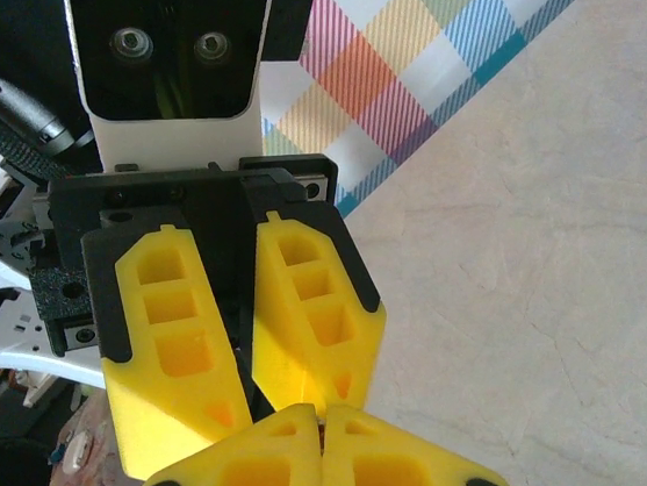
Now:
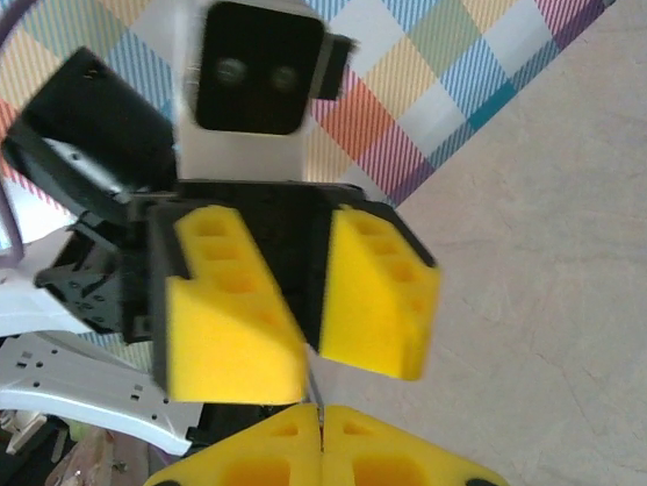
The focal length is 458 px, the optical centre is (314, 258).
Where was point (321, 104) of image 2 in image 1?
[317, 59]
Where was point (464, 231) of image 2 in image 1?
[463, 195]
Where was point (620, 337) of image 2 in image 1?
[615, 309]
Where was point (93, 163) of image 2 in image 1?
moved
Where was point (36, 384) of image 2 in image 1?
[35, 348]
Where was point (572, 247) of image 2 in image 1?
[572, 213]
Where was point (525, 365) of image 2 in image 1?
[518, 335]
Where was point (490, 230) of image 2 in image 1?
[490, 194]
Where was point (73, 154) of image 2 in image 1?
moved
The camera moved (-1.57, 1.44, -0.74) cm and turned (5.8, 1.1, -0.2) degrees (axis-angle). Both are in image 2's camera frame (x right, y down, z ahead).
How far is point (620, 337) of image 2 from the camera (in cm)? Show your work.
Match in image 1: (615, 309)
Lens distortion: small
Corrected for the turn = (615, 309) rotated by (-5.8, -1.1, 0.2) degrees = (607, 357)
Shift in y = 357 - 337 = 20 px
Pixels from centre = 357 - 258 = 99 px
Depth = (focal length * move down - pixels from centre * move ahead) / shift = (458 * 1.44 - 99 * (-0.74)) / 20 = (659.52 - (-73.26)) / 20 = 732.78 / 20 = 36.6 cm
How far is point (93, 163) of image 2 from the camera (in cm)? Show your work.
Match in image 1: it moved, so can't triangulate
Depth by eye: about 20.6 cm
